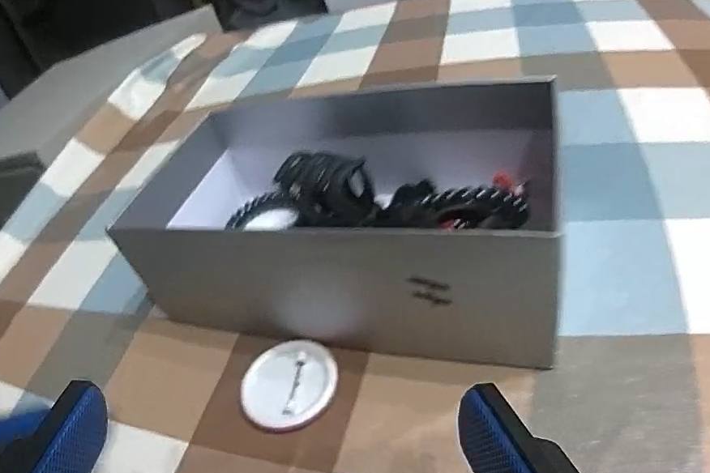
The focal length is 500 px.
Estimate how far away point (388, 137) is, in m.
0.232
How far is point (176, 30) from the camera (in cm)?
61.3
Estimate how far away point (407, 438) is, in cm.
16.2
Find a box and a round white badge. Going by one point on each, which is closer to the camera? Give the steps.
Box: pixel (423, 293), depth: about 15.6 cm
Round white badge: pixel (288, 388), depth: about 19.2 cm
Comparison: 15.6 < 19.2
Closer: box
